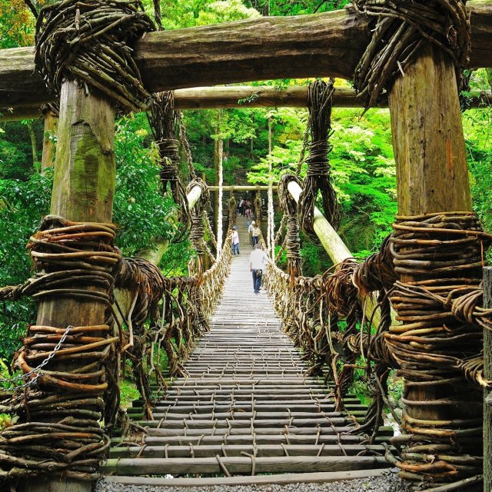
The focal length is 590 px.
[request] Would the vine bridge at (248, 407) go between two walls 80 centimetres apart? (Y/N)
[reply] N
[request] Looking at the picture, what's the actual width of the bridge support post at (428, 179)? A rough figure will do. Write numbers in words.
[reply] thirty-nine centimetres
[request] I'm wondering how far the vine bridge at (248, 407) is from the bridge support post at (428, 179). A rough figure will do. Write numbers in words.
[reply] two hundred twelve centimetres
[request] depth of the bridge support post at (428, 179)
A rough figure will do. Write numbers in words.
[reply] three hundred thirty-nine centimetres
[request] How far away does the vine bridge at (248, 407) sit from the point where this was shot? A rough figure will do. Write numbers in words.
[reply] four hundred thirty-eight centimetres
